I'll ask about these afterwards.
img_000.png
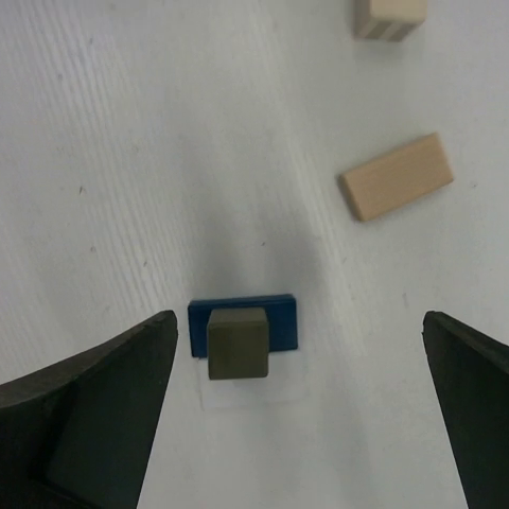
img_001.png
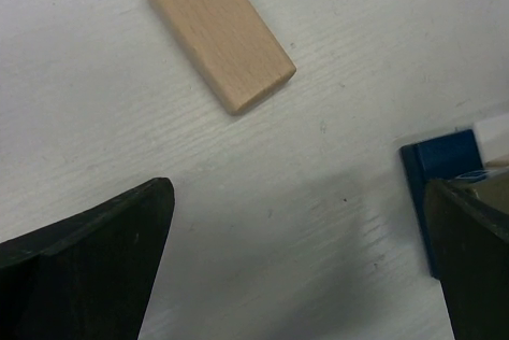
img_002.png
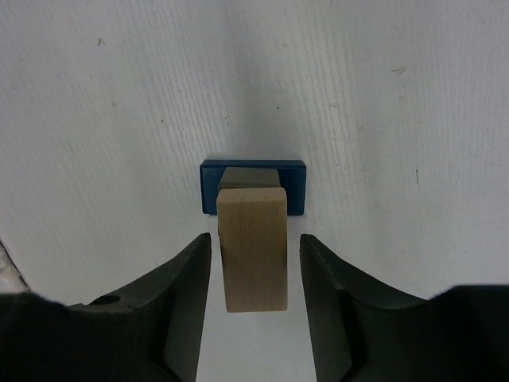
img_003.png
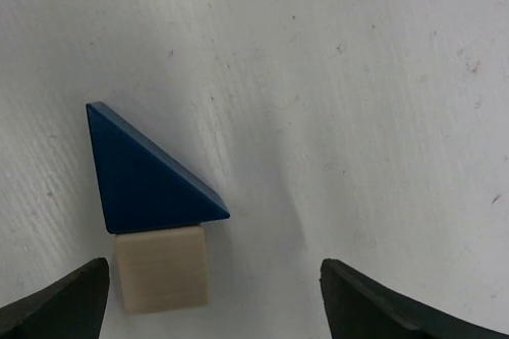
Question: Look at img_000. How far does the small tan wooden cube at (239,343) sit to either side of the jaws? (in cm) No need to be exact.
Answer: 3 centimeters to the left.

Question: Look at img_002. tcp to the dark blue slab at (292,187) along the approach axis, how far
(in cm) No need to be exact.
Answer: Something like 3 centimeters.

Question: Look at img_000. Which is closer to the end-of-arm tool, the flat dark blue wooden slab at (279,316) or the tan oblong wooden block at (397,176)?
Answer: Go with the flat dark blue wooden slab.

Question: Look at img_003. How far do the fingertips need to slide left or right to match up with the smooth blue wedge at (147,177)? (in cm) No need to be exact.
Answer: It's 2 centimeters to the left.

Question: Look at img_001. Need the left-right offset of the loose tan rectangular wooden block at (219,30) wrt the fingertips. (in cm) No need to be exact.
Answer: Best guess: 3 centimeters to the left.

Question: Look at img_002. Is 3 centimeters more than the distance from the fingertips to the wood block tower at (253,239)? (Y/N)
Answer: Y.

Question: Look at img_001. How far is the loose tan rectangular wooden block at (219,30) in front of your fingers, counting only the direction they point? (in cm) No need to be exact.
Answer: 5 centimeters.

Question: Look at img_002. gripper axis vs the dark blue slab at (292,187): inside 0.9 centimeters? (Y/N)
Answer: N.

